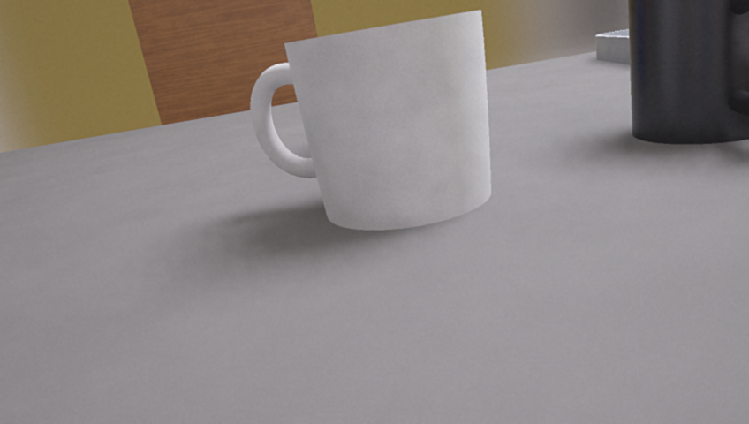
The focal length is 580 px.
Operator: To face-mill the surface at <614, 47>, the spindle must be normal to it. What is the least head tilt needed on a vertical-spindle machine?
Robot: 90 deg
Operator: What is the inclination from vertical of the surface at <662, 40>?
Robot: 0 deg
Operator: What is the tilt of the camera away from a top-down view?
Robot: 73 deg
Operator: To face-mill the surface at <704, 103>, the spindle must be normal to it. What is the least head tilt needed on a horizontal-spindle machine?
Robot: 0 deg
